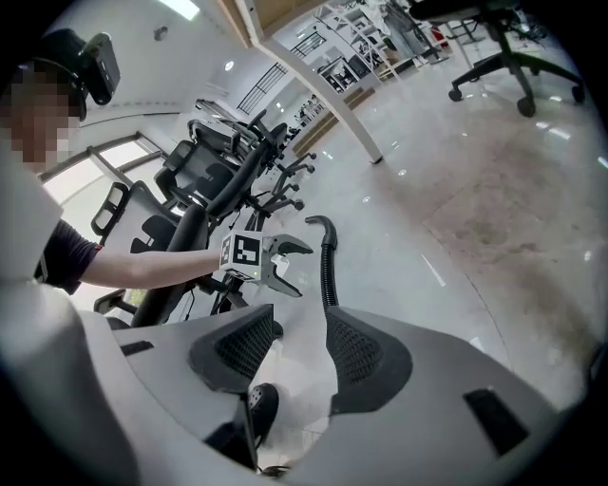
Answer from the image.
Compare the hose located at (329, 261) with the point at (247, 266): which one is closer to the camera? The point at (247, 266)
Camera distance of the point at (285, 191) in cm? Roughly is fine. 118 centimetres
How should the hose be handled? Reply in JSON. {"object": "black ribbed hose", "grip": "close the jaws around it gently but firmly", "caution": "avoid crushing or kinking it"}
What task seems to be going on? Picking up a black hose
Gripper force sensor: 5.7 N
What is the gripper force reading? The gripper force sensor reads 5.7 N.
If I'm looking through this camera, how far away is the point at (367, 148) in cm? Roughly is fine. 52 centimetres
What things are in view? There are office chairs, a table, a black ribbed hose, a shiny floor, grippers and a person wearing a headset.
